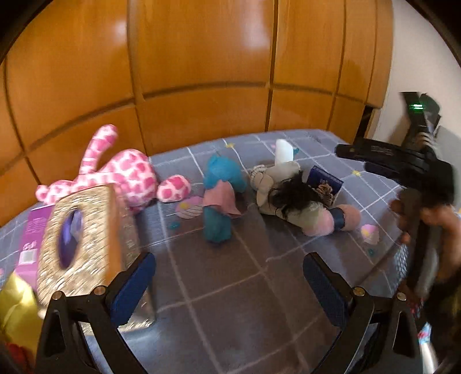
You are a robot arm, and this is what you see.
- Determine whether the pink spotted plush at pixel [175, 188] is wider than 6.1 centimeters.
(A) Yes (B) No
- (B) No
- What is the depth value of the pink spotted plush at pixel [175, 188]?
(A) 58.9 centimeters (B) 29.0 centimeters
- (B) 29.0 centimeters
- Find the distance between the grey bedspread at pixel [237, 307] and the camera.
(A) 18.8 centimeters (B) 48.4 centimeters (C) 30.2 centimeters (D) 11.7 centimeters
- (A) 18.8 centimeters
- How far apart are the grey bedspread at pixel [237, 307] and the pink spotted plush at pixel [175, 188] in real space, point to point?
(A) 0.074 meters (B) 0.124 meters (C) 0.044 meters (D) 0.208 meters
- (D) 0.208 meters
